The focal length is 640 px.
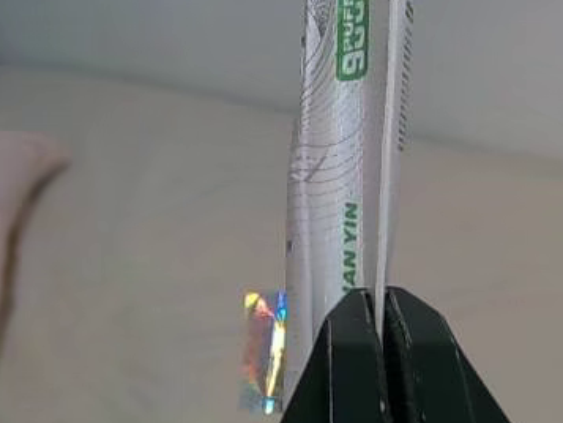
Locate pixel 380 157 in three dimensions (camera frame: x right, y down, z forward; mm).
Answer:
(21, -11, 133)

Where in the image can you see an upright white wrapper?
[349,122]

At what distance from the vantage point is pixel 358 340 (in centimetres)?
8.5

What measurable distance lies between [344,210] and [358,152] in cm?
1.3

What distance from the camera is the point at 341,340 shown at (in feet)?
0.281

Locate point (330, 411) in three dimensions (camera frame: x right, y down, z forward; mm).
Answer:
(6, 23, 74)

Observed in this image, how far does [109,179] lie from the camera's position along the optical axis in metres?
0.830

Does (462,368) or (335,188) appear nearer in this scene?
(462,368)

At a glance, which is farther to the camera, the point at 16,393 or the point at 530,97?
the point at 530,97

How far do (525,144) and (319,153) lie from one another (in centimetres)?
78.5

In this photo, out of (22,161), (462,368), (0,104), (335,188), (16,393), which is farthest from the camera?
(0,104)

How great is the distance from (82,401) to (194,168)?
14.92 inches

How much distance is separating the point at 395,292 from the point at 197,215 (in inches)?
26.40

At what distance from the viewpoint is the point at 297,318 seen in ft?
0.426

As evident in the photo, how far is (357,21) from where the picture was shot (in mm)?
144

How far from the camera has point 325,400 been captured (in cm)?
7.8

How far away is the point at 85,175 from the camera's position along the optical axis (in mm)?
836

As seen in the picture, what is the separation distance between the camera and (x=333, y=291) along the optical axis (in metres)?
0.129
